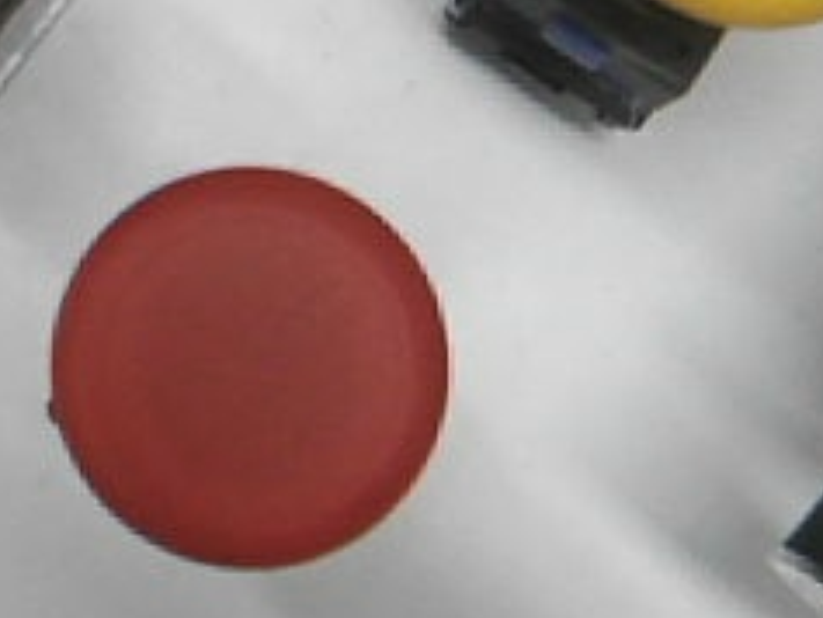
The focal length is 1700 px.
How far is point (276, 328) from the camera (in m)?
0.162
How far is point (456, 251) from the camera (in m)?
0.237
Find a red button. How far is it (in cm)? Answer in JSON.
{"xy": [251, 338], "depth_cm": 16.2}
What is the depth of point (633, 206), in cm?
23.7
